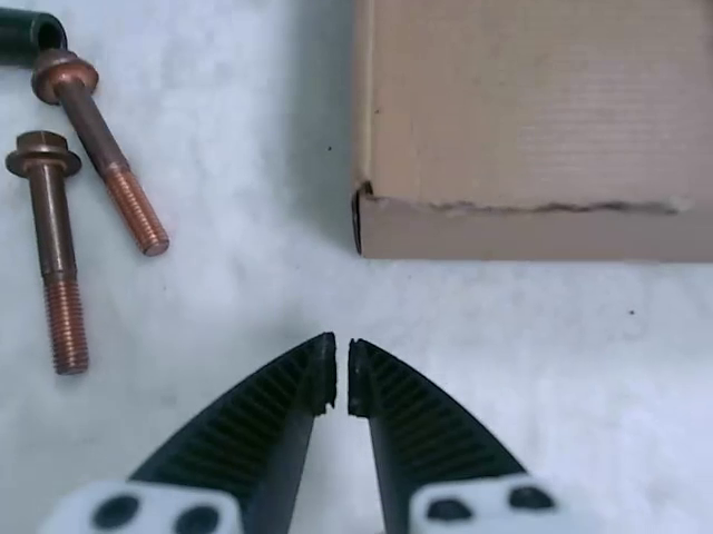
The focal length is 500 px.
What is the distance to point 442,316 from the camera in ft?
0.52

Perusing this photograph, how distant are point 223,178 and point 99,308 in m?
0.06

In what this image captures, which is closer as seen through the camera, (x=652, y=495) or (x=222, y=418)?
(x=222, y=418)

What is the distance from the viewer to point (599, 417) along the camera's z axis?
0.15m

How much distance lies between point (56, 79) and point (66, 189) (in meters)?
0.04

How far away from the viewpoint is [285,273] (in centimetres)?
16.0

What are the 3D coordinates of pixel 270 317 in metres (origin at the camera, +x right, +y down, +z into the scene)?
(-0.030, 0.016, 0.158)

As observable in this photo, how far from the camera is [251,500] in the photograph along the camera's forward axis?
3.11 inches

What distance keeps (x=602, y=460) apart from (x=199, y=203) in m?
0.15

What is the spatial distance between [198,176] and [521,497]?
0.14 meters

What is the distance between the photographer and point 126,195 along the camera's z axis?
15.5 centimetres

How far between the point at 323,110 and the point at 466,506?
13.5 centimetres

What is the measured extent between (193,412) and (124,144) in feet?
0.30

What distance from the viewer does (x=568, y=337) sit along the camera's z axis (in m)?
0.16

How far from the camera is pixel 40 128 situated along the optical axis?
16.7cm

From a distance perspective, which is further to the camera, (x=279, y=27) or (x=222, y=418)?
(x=279, y=27)

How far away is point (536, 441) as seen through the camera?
149mm

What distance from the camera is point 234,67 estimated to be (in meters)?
0.17

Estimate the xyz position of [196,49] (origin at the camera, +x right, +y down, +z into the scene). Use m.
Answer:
(-0.060, -0.076, 0.176)

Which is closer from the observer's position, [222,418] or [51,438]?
[222,418]

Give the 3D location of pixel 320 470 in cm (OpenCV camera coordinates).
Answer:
(-1.4, 6.0, 14.8)
